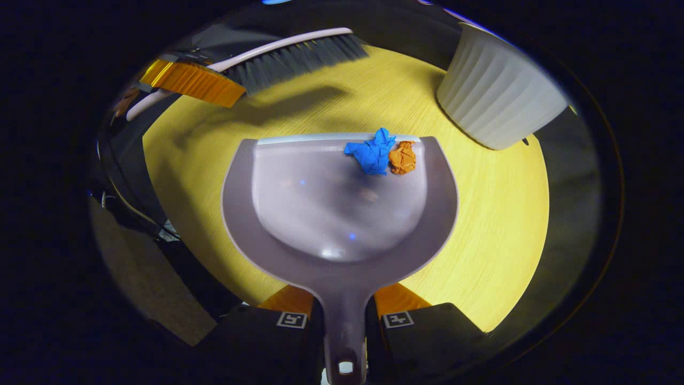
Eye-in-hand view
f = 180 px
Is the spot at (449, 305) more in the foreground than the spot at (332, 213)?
yes

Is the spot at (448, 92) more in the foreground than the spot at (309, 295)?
no

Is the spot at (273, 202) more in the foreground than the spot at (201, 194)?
yes

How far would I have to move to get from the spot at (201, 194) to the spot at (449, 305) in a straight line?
Around 31.6 centimeters, point to point.

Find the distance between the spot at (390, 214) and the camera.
I'd say 16.4 centimeters.

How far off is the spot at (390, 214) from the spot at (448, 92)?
They're about 25.7 centimeters apart.

